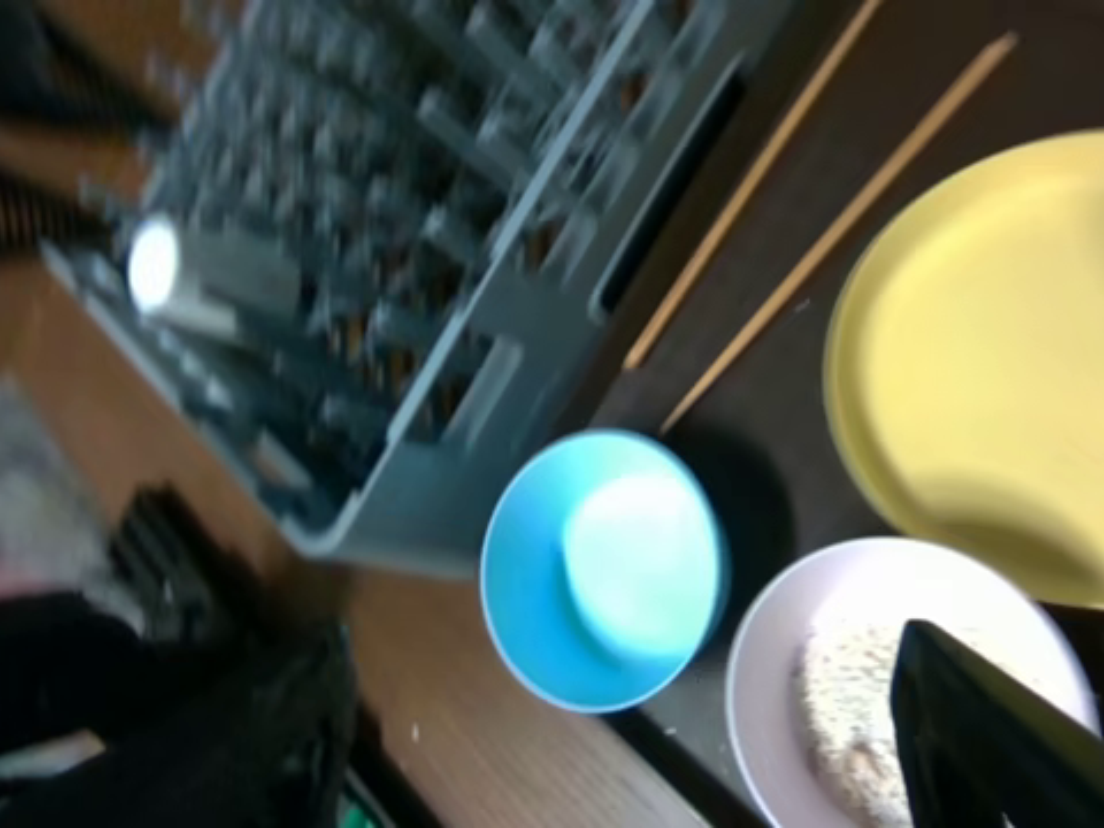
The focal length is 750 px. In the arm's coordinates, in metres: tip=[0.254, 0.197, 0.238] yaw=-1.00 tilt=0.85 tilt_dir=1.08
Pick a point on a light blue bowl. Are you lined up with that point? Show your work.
Light blue bowl: at (603, 543)
Spot straight below the gripper: (913, 651)
Offset right in the image ≈ -0.143 m
Offset up in the image ≈ 0.051 m
Image right, in the arm's axes = (cos(yaw), sin(yaw)) = (cos(-1.00), sin(-1.00)) = (0.540, -0.841)
Image up, in the arm's axes = (-sin(yaw), cos(yaw)) = (0.841, 0.540)
Move = offset right × image right + offset up × image up = -0.143 × (0.540, -0.841) + 0.051 × (0.841, 0.540) = (-0.034, 0.148) m
New position = tip + move = (0.254, 0.197) + (-0.034, 0.148) = (0.220, 0.345) m
Distance to move = √((-0.034)² + 0.148²) = 0.152 m
Lined up (within 0.02 m)? 0.152 ≥ 0.02, so no
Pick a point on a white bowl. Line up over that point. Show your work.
White bowl: at (905, 578)
Spot straight below the gripper: (913, 651)
Offset right in the image ≈ 0.004 m
Offset up in the image ≈ 0.027 m
Image right, in the arm's axes = (cos(yaw), sin(yaw)) = (cos(-1.00), sin(-1.00)) = (0.540, -0.841)
Image up, in the arm's axes = (-sin(yaw), cos(yaw)) = (0.841, 0.540)
Move = offset right × image right + offset up × image up = 0.004 × (0.540, -0.841) + 0.027 × (0.841, 0.540) = (0.025, 0.011) m
New position = tip + move = (0.254, 0.197) + (0.025, 0.011) = (0.279, 0.208) m
Distance to move = √(0.025² + 0.011²) = 0.027 m
Lined up already (within 0.02 m)? 0.027 ≥ 0.02, so no
